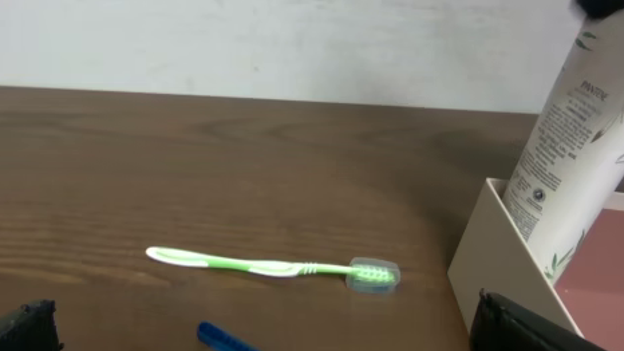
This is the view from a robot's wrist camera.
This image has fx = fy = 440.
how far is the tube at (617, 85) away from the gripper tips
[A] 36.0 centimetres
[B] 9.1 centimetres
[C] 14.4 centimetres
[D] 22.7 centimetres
[D] 22.7 centimetres
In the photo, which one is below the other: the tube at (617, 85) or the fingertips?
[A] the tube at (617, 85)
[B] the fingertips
[B] the fingertips
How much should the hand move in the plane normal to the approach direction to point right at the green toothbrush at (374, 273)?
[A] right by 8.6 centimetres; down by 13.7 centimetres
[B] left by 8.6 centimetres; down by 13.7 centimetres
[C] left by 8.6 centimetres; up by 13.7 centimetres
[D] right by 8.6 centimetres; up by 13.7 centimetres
[A] right by 8.6 centimetres; down by 13.7 centimetres
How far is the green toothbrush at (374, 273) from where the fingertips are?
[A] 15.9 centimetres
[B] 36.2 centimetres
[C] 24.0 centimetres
[C] 24.0 centimetres
